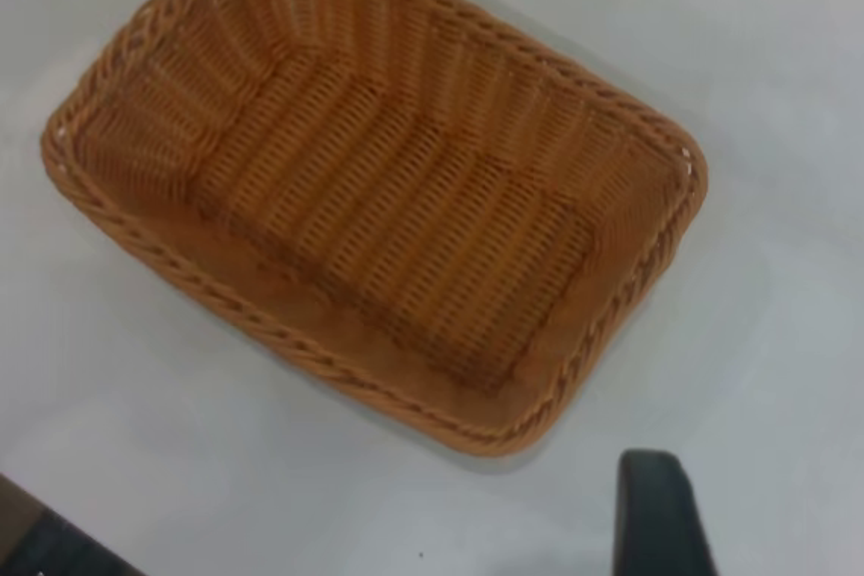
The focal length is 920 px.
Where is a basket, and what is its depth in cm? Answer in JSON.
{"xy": [405, 194], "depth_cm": 56.2}
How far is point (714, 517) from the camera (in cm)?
50.9
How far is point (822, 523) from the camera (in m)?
0.507
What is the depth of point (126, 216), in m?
0.468
